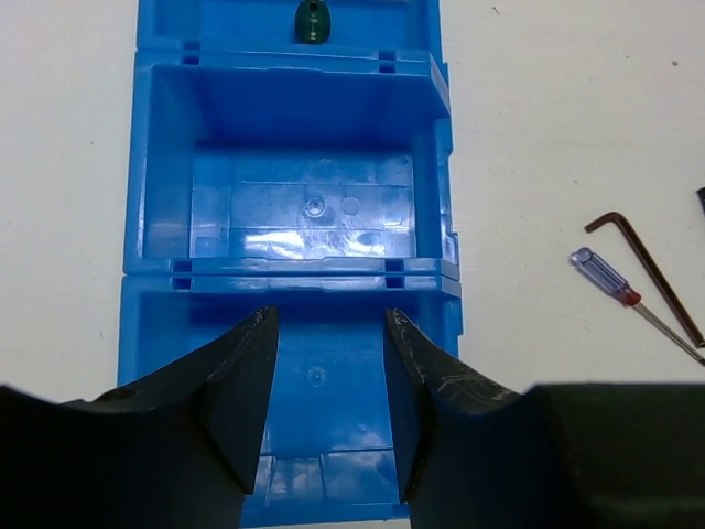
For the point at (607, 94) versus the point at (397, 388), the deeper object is the point at (607, 94).
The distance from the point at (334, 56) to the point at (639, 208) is 0.345 metres.
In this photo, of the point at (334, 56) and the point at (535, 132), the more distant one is the point at (535, 132).
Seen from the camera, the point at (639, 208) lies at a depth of 0.433 metres.
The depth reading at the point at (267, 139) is 0.395 metres.
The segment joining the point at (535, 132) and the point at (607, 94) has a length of 0.095 metres.
